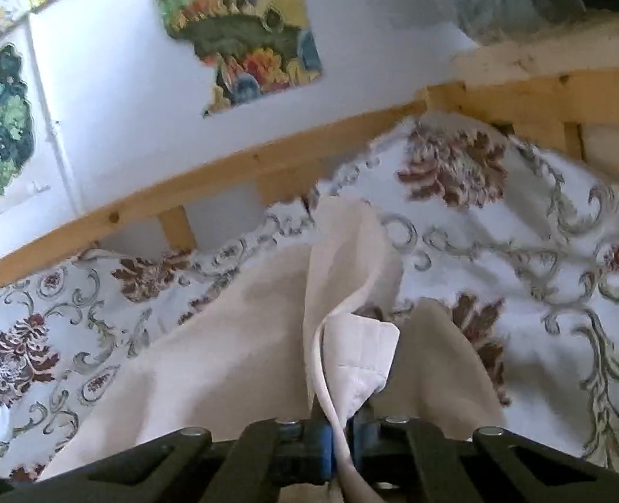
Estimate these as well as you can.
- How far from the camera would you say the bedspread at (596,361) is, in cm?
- 18.0 cm
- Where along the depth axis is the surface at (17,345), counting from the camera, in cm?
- 54.7 cm
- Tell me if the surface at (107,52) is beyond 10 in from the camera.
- Yes
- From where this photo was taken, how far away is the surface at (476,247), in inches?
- 15.9 in
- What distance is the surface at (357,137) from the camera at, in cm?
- 71.5 cm
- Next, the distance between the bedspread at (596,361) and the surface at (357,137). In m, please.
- 0.594 m
